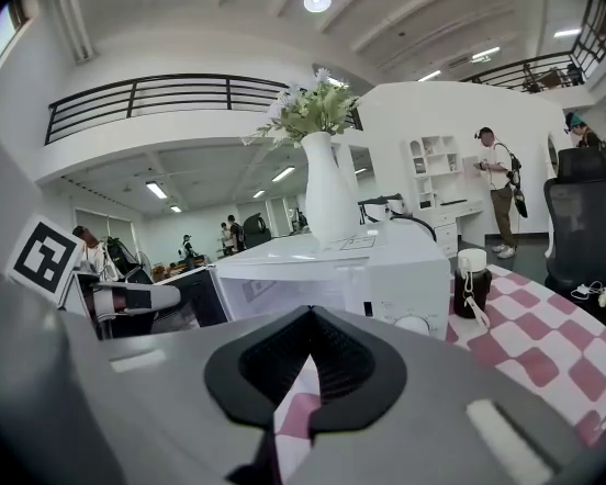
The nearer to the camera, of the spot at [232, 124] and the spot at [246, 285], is the spot at [246, 285].
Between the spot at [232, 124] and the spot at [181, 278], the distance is 2.42 meters.
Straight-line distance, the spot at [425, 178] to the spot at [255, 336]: 2.56 meters.
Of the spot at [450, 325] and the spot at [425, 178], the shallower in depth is the spot at [450, 325].
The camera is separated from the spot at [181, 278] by 0.28 meters.
